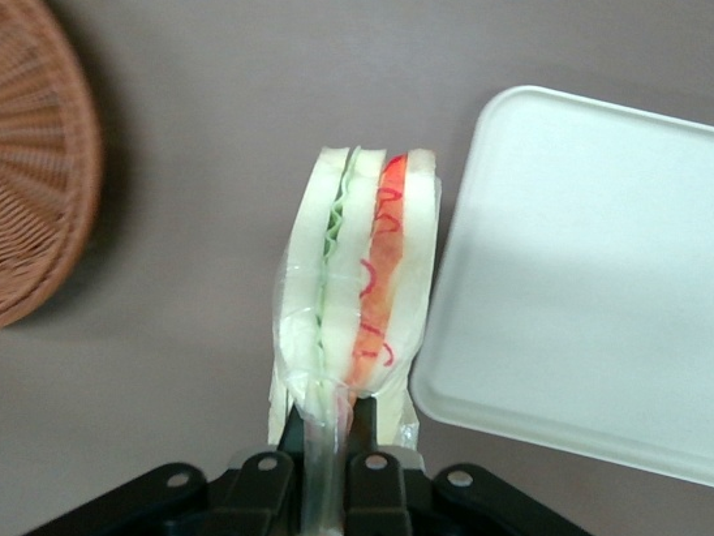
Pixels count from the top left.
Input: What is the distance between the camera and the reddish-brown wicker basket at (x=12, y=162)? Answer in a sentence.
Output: It's about 397 mm away.
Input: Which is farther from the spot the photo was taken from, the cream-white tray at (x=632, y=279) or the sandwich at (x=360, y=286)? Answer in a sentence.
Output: The cream-white tray lies farther out.
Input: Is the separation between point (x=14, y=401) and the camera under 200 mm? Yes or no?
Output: no
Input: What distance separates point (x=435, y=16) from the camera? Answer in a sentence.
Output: It's 348 mm away.
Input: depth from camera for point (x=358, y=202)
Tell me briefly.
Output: Somewhere near 205 mm.
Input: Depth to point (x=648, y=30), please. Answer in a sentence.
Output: I'd say 333 mm.
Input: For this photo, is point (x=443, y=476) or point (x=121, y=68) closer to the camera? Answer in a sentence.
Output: Point (x=443, y=476) sits closer.
